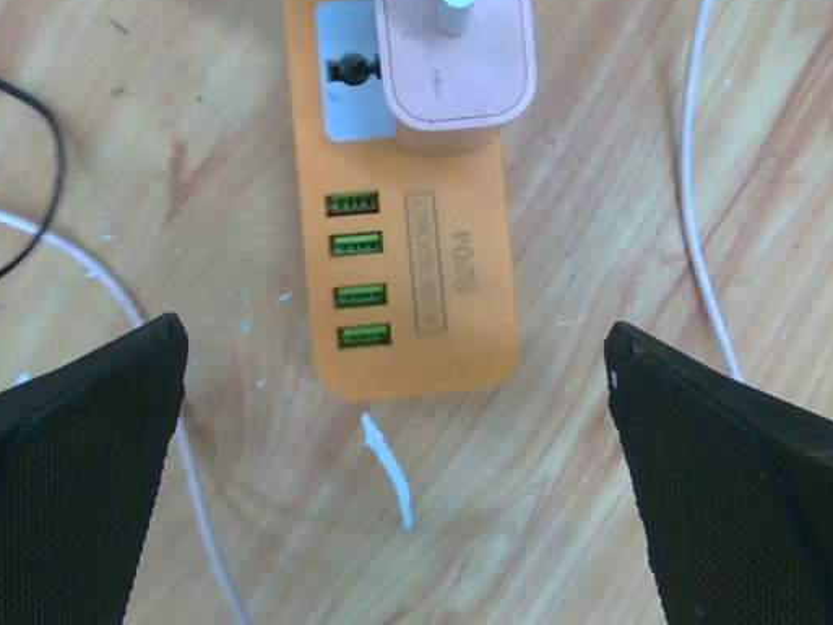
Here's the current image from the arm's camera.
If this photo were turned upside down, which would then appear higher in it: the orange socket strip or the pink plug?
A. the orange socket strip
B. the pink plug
A

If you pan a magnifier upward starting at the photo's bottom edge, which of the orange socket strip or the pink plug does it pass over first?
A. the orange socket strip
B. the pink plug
A

